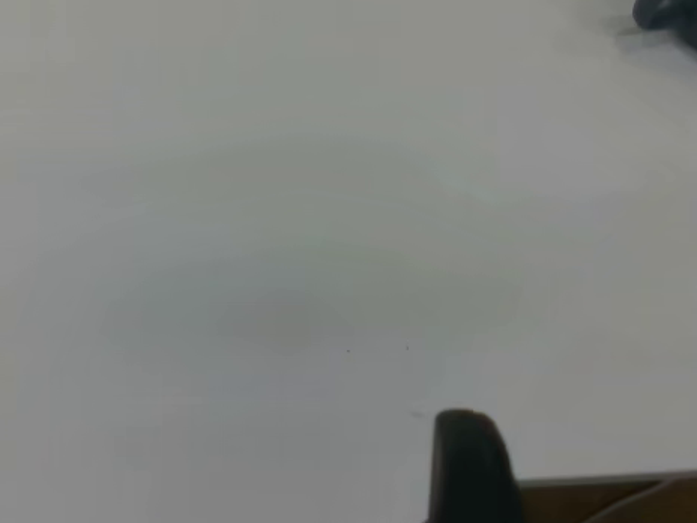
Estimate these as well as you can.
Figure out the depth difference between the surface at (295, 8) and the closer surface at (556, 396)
Around 10.4 cm
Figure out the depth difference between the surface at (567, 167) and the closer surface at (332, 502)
Around 8.7 cm
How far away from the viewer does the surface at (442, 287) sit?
Around 50.6 cm
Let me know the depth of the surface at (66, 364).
Around 48.0 cm
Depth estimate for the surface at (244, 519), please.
Around 45.0 cm
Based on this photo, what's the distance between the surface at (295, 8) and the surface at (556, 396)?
Around 29.0 cm
